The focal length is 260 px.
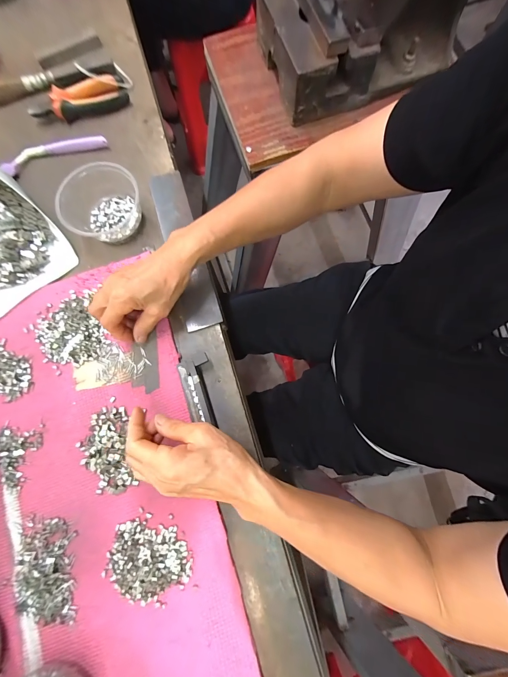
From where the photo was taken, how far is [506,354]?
178 mm

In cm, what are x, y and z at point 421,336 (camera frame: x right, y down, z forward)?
(16.8, -0.2, 26.6)

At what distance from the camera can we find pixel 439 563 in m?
0.238

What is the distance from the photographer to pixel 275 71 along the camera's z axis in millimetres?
460

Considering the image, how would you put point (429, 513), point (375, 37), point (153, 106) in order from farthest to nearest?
point (429, 513) → point (153, 106) → point (375, 37)

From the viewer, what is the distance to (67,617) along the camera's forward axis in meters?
0.284

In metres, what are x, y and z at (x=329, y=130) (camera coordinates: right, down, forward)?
(0.130, -0.362, 0.459)

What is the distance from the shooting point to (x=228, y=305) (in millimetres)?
483

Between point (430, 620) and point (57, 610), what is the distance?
37.3 centimetres

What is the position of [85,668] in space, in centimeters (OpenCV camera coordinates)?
(-17.6, 34.5, 27.7)

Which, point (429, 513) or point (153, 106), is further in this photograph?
point (429, 513)

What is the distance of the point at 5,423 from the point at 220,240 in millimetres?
349

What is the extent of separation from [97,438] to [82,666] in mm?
226

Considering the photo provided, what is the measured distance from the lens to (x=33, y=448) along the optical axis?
12.68 inches

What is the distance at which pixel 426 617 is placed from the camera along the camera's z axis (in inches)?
9.08

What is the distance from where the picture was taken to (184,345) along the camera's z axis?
35.5cm

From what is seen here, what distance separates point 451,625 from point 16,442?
18.86 inches

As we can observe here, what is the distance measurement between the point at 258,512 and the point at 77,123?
1.984ft

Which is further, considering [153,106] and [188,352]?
[153,106]

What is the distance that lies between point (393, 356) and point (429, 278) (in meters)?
0.098

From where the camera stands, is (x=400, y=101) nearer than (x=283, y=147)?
Yes

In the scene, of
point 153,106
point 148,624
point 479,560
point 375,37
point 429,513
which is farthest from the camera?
point 429,513

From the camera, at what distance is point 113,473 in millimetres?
309
